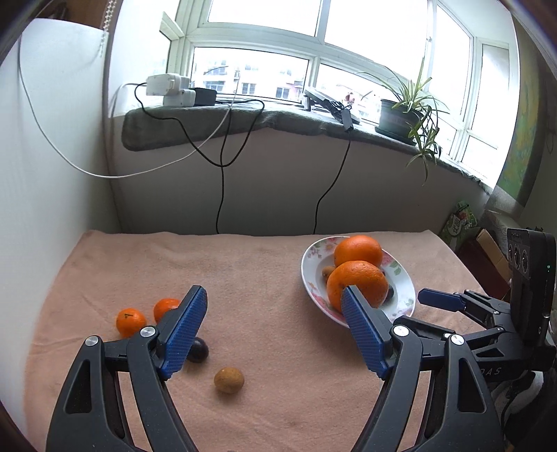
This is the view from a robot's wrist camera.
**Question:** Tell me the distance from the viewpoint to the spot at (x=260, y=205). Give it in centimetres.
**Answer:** 47.9

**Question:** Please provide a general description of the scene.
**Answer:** A table with a pinkish-brown covering stands before a pale wall and a large window, with several round, fruit-like objects and a plate resting on it. Black and blue gripper fingers extend into the view from the bottom, and another black robotic device is visible at the right. A potted plant and some electronic equipment with cables sit on the ledge beneath the window.

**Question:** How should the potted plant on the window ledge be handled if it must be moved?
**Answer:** Hold the pot upright, avoiding the leaves.

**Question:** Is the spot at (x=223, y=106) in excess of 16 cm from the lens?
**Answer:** yes

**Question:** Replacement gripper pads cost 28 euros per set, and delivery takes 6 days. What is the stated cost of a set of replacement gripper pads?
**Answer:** A set of replacement gripper pads costs 28 euros.

